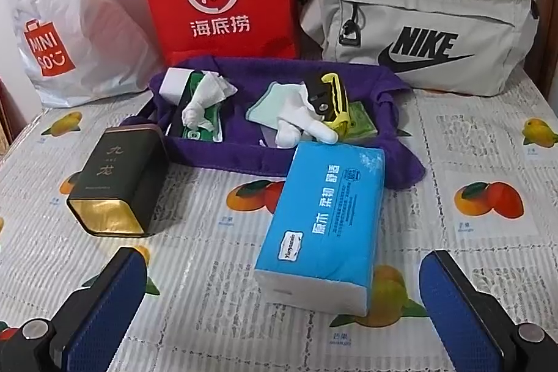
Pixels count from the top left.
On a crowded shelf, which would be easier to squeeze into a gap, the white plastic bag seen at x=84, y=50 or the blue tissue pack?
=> The blue tissue pack
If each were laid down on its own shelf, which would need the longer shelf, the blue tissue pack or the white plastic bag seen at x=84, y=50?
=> The white plastic bag
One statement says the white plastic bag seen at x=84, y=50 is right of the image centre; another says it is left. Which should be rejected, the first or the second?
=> The first
